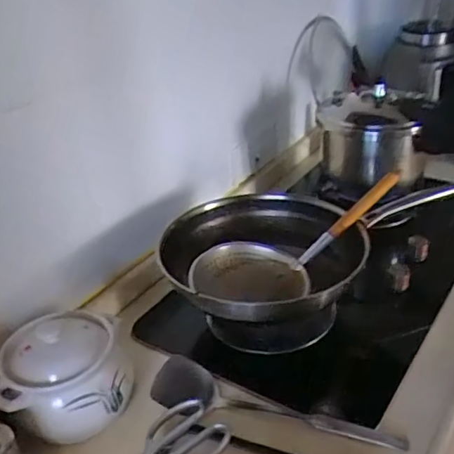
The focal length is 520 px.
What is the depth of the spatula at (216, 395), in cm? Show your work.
Edge pixels: (165, 361), (406, 450)
Physical size ≈ 36.4 cm
Apparent size = √((406 − 165)² + (450 − 361)²) = 257 px
Distance from the camera = focal length × physical size / apparent size = 520 × 36.4 / 257 = 73.6 cm
